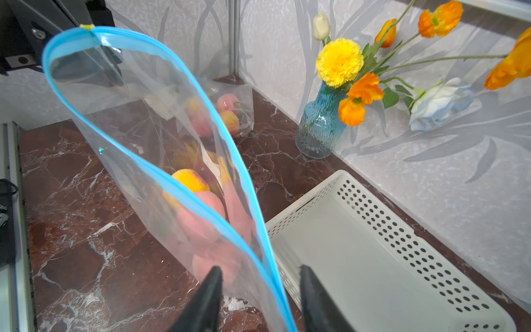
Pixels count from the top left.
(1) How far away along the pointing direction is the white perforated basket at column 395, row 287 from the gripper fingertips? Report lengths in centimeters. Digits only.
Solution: 17.2
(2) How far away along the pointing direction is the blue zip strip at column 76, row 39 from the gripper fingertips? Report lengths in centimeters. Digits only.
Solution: 10.3
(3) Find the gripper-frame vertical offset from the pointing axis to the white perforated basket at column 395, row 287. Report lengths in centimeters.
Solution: down by 27.8
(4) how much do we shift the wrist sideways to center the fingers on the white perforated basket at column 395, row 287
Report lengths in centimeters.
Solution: right by 27.0
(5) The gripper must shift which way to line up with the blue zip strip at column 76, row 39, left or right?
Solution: left
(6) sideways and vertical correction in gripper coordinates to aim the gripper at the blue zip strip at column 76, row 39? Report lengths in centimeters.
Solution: left by 14.0; up by 10.6
